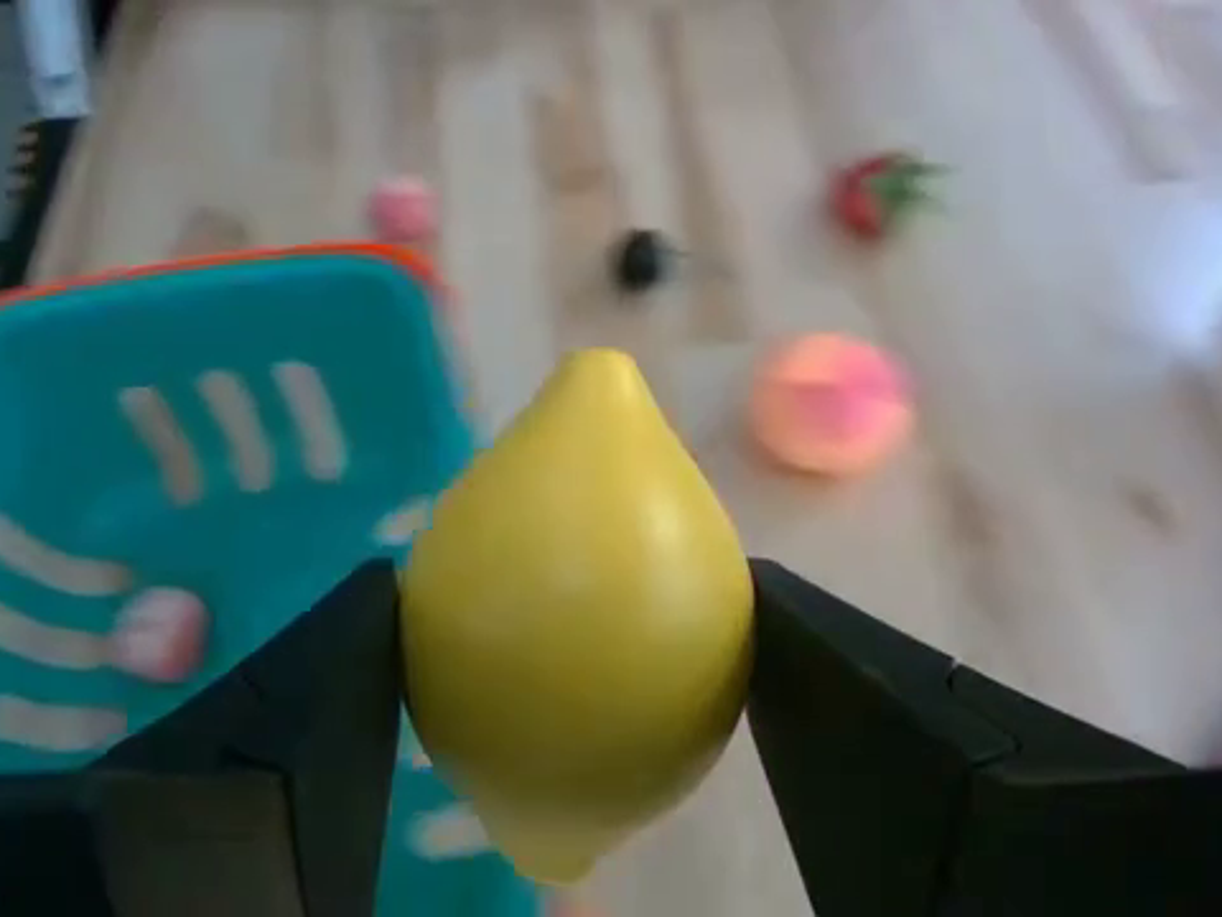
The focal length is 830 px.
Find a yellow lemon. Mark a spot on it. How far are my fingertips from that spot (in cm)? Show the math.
Where the fingertips would meet: pixel (590, 593), depth ≈ 10.9 cm
Yellow lemon: pixel (574, 643), depth ≈ 8.6 cm
Forward = object depth - fingertip depth = 8.6 - 10.9 = -2.3 cm
Right of the fingertips ≈ -0.4 cm
Down from the fingertips ≈ 0.1 cm
Straight-line distance = √(forward² + right² + down²) = √((-2.3)² + (-0.4)² + 0.1²) = 2.3 cm
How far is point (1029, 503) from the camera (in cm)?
30.2
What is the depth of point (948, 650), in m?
0.276
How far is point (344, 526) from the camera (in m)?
0.301
